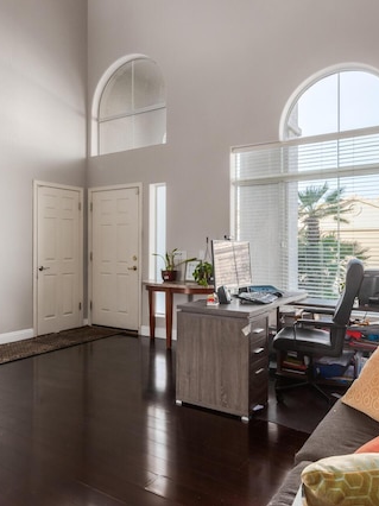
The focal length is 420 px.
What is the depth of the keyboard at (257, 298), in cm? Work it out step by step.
Opposite edges: (237, 296), (278, 298)
Real size ≈ 32.5 cm
Size in the image = sqrt((278 - 237)^2 + (298 - 296)^2) = 41 px
Depth = focal length * real size / size in the image = 420 * 32.5 / 41 = 332.9 cm
